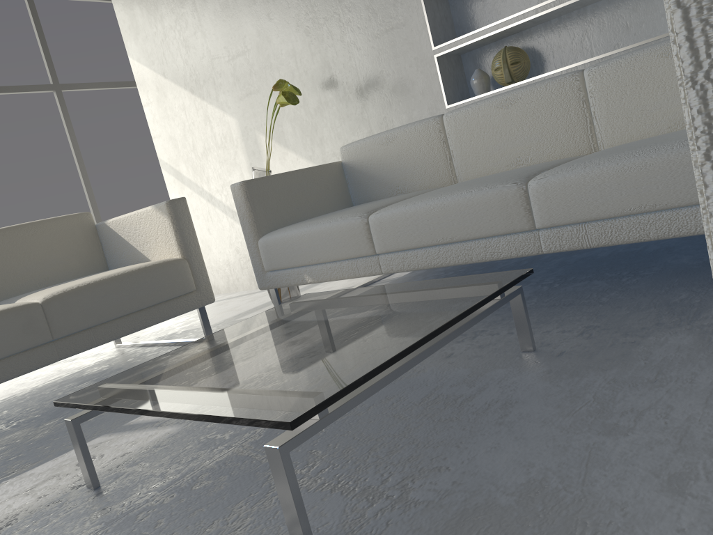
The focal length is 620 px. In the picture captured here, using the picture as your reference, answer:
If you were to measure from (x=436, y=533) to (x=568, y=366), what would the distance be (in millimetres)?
582

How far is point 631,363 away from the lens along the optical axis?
1195 mm

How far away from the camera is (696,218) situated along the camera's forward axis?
1434 millimetres

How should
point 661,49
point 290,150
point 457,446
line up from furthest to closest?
point 290,150 → point 661,49 → point 457,446

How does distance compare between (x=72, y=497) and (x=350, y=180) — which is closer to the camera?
(x=72, y=497)

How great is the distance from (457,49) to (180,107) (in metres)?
1.93

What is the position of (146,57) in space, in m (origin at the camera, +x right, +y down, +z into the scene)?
(-1.33, -1.33, 3.90)

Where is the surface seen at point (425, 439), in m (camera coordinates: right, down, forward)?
(0.12, 0.30, 1.10)

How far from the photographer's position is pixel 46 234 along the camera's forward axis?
2.61m

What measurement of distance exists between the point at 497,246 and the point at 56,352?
145 centimetres

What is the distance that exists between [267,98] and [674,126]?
209cm

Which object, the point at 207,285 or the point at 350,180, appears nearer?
the point at 207,285

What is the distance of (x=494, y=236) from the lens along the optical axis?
5.86ft

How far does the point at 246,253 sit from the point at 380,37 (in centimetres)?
159

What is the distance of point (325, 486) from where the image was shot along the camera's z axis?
1.02 metres

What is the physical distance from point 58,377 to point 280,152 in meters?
1.58

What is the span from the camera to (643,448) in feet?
2.90

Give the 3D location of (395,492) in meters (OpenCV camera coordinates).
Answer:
(0.06, 0.34, 0.94)

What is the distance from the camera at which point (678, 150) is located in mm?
1412

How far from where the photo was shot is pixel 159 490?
1172 millimetres

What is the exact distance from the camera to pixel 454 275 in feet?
8.47

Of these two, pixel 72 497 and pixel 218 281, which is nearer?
pixel 72 497

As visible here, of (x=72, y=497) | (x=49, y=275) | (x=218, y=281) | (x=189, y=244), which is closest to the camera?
(x=72, y=497)
